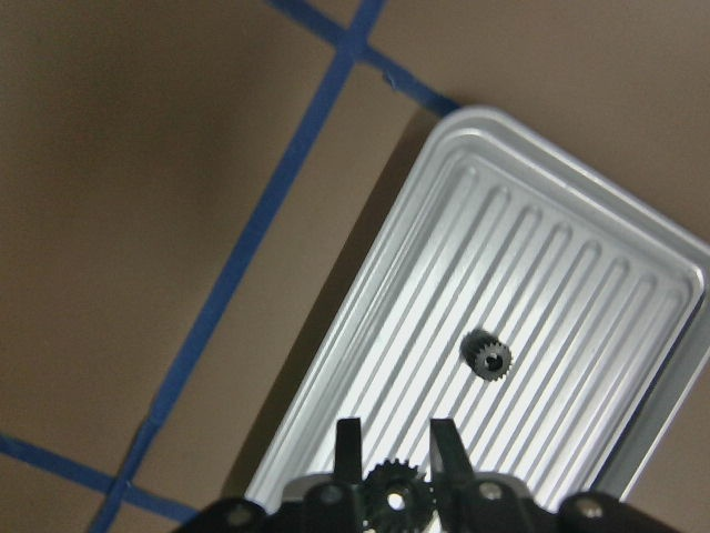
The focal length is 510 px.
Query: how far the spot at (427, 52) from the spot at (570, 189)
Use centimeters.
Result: About 9.7 centimetres
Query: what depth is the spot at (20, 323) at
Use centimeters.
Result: About 23.0 centimetres
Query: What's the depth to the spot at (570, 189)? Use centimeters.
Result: About 25.6 centimetres
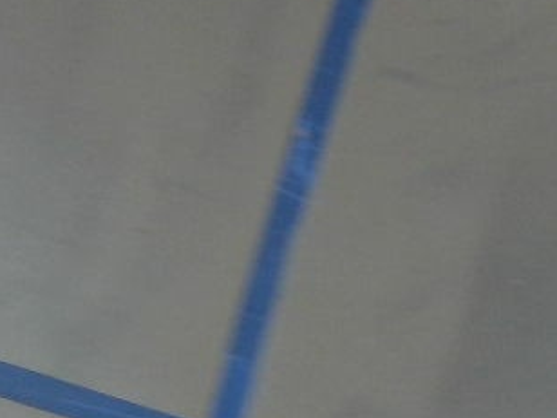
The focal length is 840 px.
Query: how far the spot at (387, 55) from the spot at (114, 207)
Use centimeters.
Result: About 9.0 centimetres
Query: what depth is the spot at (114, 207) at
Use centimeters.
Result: About 24.1 centimetres
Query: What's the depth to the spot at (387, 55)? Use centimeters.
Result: About 24.3 centimetres
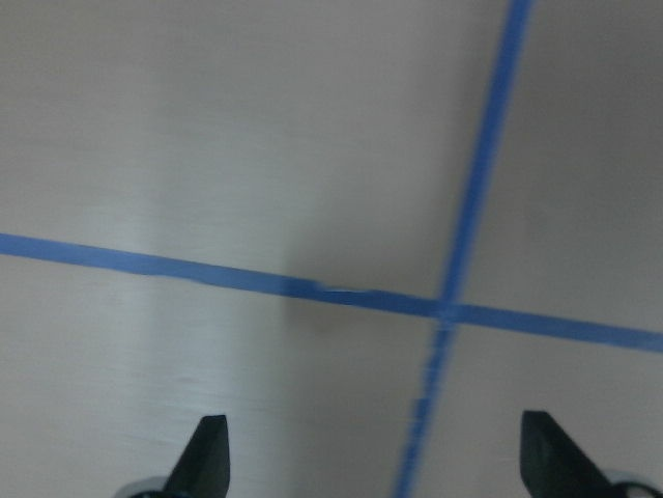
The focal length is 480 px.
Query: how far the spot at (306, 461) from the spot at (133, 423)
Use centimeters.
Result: About 9.4 centimetres
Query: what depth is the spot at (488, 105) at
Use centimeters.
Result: About 22.6 centimetres
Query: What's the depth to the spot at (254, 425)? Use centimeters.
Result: About 25.3 centimetres
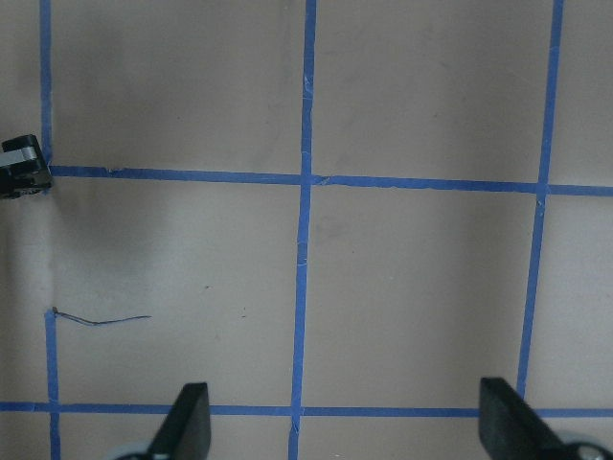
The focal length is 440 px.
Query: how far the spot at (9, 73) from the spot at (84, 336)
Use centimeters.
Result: About 26.0 centimetres
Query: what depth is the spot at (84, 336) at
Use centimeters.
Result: About 44.2 centimetres
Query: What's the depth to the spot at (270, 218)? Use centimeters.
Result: About 43.6 centimetres
